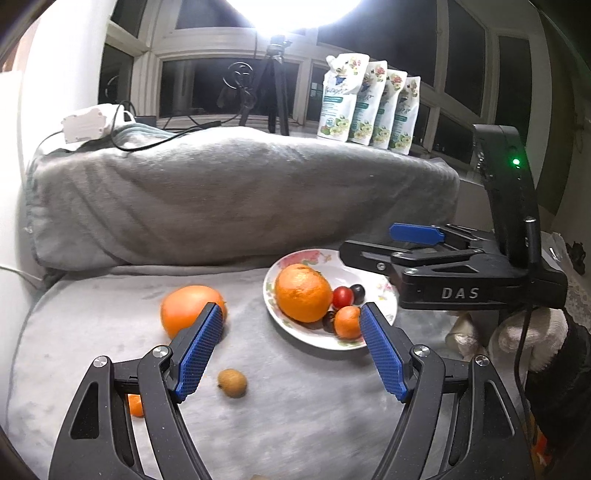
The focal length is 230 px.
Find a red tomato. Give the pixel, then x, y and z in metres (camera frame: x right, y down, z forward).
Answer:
(342, 297), at (0.066, 0.066, 0.280)

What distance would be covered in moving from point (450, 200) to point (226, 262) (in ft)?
1.549

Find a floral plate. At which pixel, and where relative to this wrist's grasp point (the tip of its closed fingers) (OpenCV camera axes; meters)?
(317,258), offset (0.041, -0.014, 0.221)

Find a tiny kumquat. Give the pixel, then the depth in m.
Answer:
(135, 405), 0.135 m

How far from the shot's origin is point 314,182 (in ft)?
0.986

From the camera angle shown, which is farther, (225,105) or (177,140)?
(225,105)

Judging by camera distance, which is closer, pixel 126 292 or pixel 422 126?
pixel 126 292

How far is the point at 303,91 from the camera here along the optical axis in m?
0.865

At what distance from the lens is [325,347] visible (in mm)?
215

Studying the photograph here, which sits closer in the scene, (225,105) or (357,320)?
(357,320)

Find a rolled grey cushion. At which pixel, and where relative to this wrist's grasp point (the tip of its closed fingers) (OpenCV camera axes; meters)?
[240, 191], offset (-0.063, -0.102, 0.143)

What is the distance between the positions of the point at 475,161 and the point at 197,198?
2.105 meters

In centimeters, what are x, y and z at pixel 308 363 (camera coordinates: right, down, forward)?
(1.9, 13.0, 22.5)

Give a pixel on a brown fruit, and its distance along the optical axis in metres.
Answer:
(232, 383), 0.178 metres

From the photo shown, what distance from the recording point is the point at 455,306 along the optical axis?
0.088 m

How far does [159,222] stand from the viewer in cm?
26.5

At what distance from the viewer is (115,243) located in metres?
0.267

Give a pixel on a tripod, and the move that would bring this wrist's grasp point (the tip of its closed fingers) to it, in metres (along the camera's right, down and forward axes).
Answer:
(273,89), offset (-0.032, -0.311, 0.202)

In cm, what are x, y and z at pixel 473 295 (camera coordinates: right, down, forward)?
(9.0, 2.5, 8.3)

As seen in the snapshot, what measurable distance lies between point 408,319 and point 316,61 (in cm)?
107.4

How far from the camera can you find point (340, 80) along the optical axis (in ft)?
1.340

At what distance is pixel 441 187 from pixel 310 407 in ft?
1.475

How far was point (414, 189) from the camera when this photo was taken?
0.367 m
